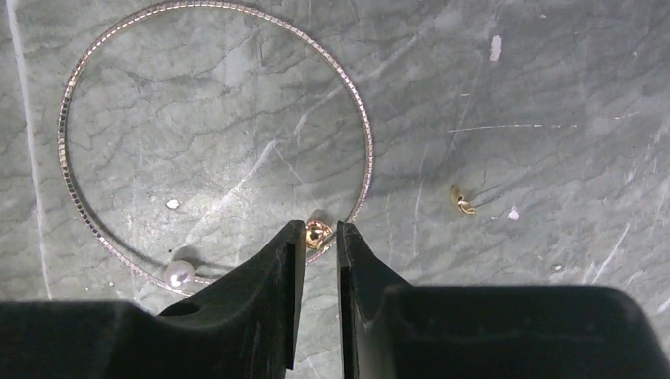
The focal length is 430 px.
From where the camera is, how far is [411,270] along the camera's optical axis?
0.596 ft

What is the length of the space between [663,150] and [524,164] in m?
0.055

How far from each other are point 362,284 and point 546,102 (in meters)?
0.108

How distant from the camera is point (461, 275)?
0.184m

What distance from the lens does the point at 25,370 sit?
0.031 meters

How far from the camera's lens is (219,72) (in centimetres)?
14.1

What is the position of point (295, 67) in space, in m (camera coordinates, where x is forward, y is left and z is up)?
(0.142, 0.013, 0.041)

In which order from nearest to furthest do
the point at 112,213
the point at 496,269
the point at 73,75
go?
the point at 73,75
the point at 112,213
the point at 496,269

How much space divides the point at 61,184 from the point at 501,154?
16.4 cm

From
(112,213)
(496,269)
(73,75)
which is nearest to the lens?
(73,75)

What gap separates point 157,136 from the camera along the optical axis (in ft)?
0.492

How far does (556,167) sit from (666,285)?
90 millimetres

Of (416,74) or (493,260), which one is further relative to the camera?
(493,260)

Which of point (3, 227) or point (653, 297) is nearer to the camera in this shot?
point (3, 227)

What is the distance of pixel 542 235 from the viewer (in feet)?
0.582

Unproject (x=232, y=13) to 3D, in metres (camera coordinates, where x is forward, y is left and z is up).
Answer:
(0.133, 0.032, 0.056)

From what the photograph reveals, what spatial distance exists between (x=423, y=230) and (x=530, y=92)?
0.065 m

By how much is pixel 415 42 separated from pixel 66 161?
0.425ft

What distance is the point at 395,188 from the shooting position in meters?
0.164

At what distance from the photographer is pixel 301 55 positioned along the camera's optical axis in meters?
0.140

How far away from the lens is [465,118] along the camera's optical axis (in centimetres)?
15.3

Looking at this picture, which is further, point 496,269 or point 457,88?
point 496,269

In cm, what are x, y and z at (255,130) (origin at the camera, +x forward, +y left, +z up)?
(15.1, 2.8, 2.1)
